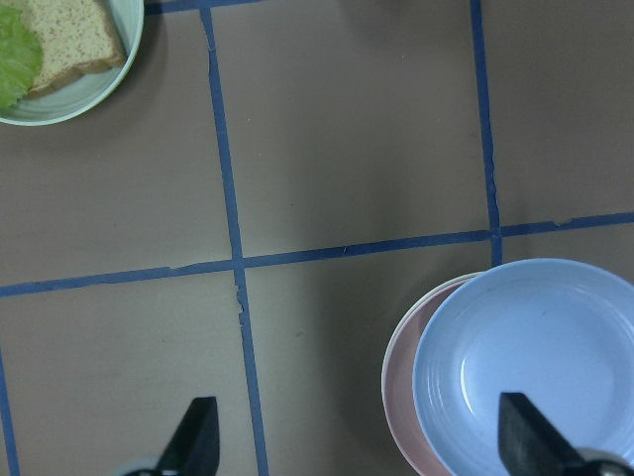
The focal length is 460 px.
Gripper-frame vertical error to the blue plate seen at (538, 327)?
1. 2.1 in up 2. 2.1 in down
2.
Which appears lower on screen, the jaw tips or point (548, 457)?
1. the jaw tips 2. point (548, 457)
2.
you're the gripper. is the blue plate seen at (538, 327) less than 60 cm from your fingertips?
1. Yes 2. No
1.
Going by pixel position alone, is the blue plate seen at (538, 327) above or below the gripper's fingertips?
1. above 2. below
1.
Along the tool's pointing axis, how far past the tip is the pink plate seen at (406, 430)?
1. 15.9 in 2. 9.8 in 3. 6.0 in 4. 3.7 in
2.
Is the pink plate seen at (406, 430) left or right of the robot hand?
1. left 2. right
2.
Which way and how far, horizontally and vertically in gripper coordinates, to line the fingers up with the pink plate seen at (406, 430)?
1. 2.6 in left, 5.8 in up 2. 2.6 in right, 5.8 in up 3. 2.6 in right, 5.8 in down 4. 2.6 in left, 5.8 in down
3.
